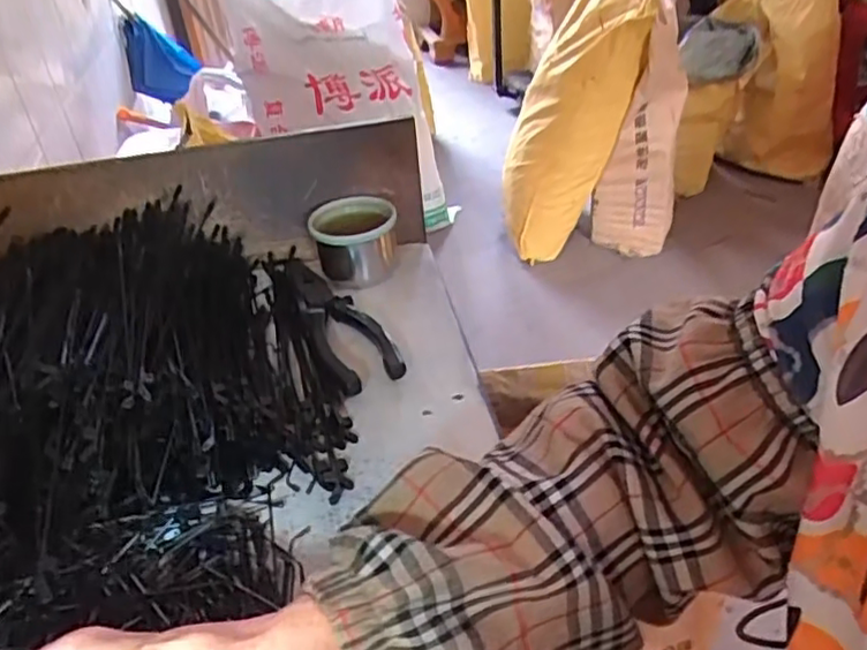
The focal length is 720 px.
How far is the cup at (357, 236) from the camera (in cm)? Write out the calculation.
Opposite edges: (351, 195), (351, 288)
Actual size across the view ≈ 7.6 cm
Apparent size = 288 - 195 = 93 px
Depth = focal length × actual size / apparent size = 720 × 7.6 / 93 = 58.8 cm
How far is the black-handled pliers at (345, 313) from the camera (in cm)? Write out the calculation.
Opposite edges: (285, 260), (404, 374)
Actual size across the view ≈ 12.4 cm
Apparent size = √((404 - 285)² + (374 - 260)²) = 165 px
Depth = focal length × actual size / apparent size = 720 × 12.4 / 165 = 54.1 cm
